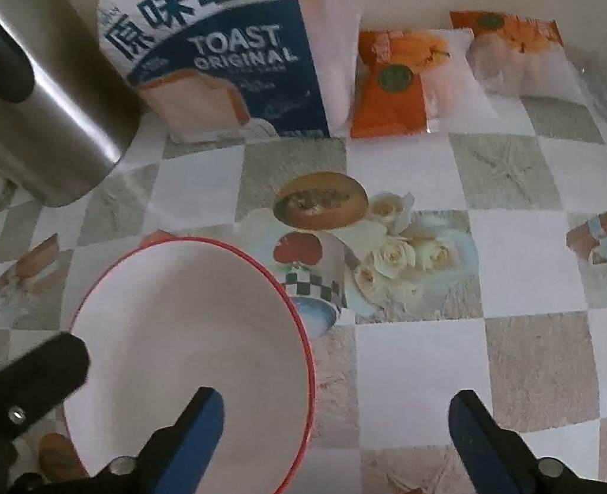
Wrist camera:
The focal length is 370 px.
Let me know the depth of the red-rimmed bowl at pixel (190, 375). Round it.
18cm
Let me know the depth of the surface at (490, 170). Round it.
20cm
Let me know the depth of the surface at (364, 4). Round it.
25cm
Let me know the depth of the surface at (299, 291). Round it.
19cm
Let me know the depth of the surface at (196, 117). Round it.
21cm
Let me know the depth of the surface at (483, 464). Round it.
7cm
